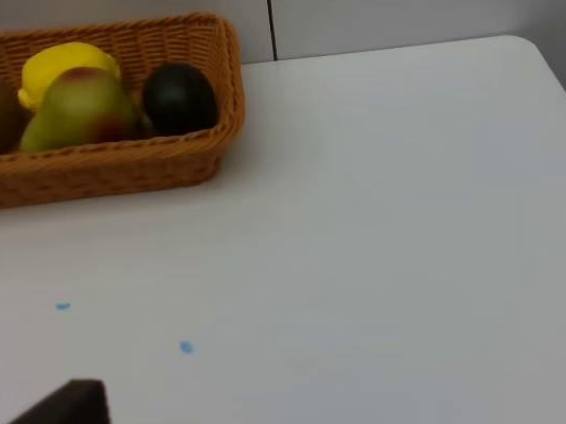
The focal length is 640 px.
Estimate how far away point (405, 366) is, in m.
0.433
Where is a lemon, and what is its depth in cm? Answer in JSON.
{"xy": [66, 65], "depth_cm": 55.6}
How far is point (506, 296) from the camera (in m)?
0.471
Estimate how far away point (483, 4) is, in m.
0.685
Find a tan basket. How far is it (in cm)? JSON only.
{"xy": [134, 164], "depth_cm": 51.0}
